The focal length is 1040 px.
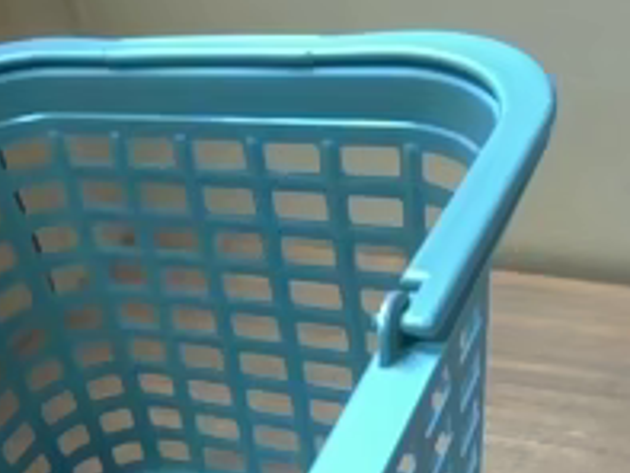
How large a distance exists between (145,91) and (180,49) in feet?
0.087

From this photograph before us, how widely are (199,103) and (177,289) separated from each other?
109mm

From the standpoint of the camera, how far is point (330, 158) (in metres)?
0.430

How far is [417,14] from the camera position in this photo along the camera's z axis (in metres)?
0.677

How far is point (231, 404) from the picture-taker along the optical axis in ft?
1.754

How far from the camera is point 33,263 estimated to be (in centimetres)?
51.2

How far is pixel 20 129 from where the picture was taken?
482 mm

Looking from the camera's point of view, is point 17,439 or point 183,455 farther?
point 183,455

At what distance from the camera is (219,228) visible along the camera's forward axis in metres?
0.474

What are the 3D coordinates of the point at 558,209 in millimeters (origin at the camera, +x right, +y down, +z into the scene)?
(161, -17, 715)

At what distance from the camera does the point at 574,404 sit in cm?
62.2

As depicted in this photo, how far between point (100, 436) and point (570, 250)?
1.154ft

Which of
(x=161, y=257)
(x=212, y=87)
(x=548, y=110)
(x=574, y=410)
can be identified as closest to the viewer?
(x=548, y=110)

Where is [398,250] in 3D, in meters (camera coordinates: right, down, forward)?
(0.034, 0.007, 0.446)

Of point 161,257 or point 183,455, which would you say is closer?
point 161,257

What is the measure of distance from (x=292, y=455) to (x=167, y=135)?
0.185m

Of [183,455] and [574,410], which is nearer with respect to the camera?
[183,455]

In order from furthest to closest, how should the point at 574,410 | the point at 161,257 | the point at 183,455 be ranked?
the point at 574,410, the point at 183,455, the point at 161,257

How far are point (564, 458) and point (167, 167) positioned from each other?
11.23 inches

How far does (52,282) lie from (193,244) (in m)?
0.077

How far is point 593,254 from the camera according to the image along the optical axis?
724mm

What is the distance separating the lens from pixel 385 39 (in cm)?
40.6

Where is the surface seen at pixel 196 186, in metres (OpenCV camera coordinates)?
(-0.054, -0.021, 0.467)
